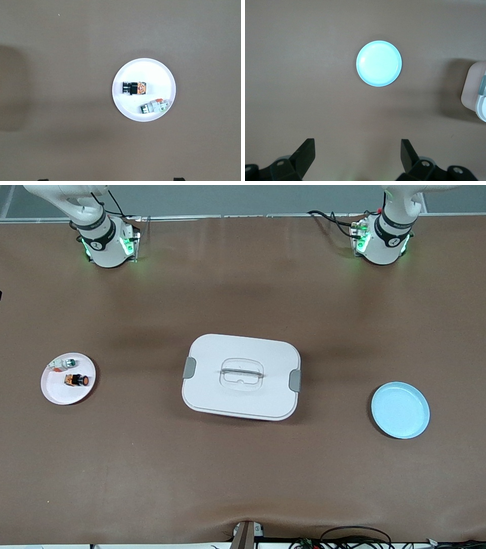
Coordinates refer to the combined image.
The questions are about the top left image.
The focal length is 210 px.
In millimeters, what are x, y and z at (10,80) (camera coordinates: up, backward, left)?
(29, -630, 326)

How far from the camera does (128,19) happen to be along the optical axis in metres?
0.605

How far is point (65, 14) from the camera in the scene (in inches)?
23.92

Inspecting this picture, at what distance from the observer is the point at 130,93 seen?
1.966 ft

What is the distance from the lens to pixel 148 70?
615 millimetres

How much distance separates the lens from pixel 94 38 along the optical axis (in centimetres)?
61.3

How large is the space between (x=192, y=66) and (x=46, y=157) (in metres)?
0.531

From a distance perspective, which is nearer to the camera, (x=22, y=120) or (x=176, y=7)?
(x=176, y=7)

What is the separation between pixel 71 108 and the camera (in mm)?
636

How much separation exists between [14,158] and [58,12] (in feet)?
1.527

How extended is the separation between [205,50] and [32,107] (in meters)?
0.540

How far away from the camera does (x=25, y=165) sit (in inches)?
25.93

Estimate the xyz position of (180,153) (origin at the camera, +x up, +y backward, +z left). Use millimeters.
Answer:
(-198, -645, -190)

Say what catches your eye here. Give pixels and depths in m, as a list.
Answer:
- small white-and-silver switch (156, 106): 0.596 m
- orange switch (135, 88): 0.596 m
- small white plate (159, 78): 0.617 m

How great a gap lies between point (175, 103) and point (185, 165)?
0.207 metres

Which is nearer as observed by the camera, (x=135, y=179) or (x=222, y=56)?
(x=222, y=56)

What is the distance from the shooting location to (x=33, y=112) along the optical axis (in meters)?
0.640
